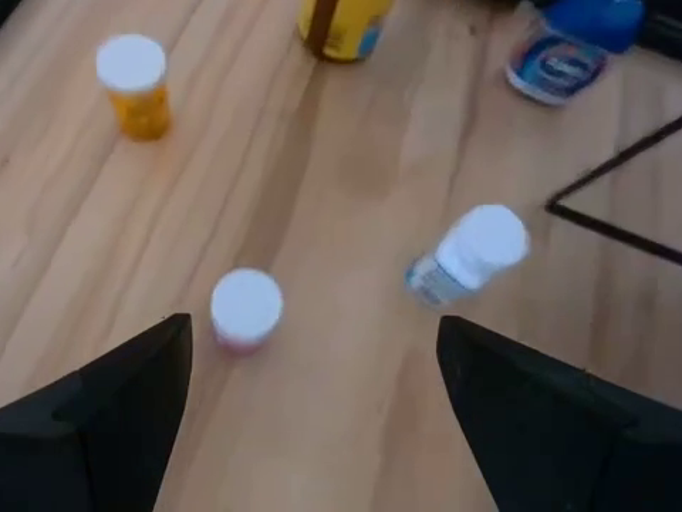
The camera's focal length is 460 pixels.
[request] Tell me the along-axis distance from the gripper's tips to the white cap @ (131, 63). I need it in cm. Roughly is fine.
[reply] about 23 cm
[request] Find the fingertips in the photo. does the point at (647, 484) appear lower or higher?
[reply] lower
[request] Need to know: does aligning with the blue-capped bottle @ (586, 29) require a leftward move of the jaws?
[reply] no
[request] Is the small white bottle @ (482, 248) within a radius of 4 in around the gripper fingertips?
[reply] no
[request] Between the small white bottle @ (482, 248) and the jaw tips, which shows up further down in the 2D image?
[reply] the jaw tips
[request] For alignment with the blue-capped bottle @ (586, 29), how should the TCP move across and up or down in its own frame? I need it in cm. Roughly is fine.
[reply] right 22 cm, up 10 cm
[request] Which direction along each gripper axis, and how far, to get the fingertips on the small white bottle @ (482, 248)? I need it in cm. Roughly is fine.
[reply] right 11 cm, down 3 cm, forward 16 cm
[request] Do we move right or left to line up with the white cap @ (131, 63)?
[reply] left
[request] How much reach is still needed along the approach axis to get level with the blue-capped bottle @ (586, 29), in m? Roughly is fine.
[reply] about 0.29 m
